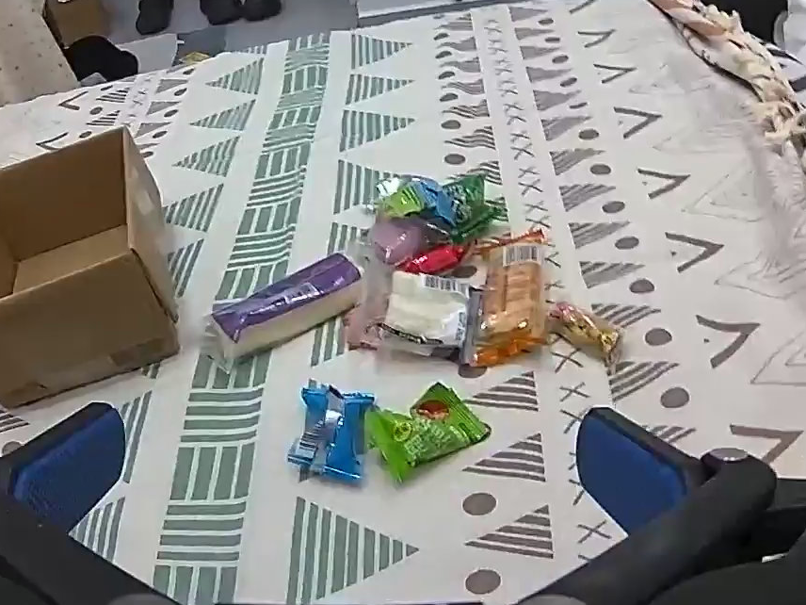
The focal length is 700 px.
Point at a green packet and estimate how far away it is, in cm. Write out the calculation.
Pixel: (442, 426)
Endpoints: (377, 450), (466, 404)
Size in pixels = √((466 - 377)² + (450 - 404)²) = 100 px
Actual size ≈ 6.0 cm
Depth = focal length · actual size / size in pixels = 700 · 6.0 / 100 = 42.0 cm
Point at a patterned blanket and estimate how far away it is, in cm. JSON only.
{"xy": [604, 132], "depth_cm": 59.3}
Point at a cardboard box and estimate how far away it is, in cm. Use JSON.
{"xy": [55, 298], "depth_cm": 43.5}
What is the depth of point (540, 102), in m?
0.65
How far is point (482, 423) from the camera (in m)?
0.40
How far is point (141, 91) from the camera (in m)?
0.87
